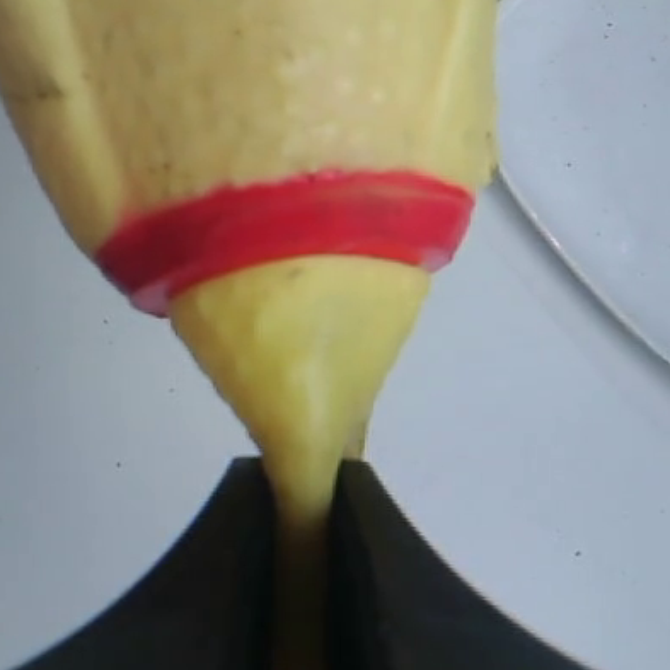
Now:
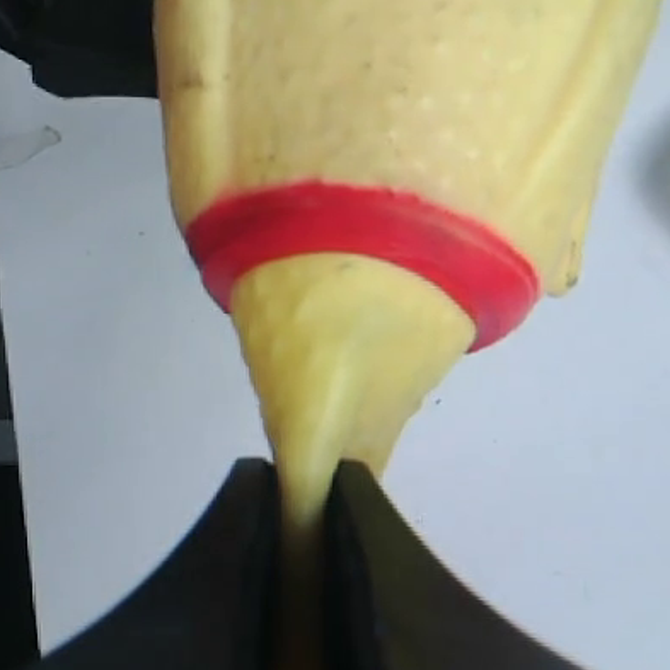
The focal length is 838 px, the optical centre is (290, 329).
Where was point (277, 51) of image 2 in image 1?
moved
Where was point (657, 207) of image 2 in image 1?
hidden
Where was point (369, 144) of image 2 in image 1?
moved
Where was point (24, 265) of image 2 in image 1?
out of view
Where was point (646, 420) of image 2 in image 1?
hidden
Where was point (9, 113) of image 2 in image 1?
out of view
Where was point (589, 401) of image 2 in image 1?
hidden
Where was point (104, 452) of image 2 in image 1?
out of view
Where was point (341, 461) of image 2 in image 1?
moved
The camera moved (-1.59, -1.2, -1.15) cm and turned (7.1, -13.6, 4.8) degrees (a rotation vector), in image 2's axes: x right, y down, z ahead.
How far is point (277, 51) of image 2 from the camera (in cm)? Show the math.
In image 1: it moved, so can't triangulate
Depth ≈ 11.0 cm
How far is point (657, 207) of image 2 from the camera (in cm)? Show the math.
In image 1: hidden, so can't triangulate
Depth ≈ 38.4 cm
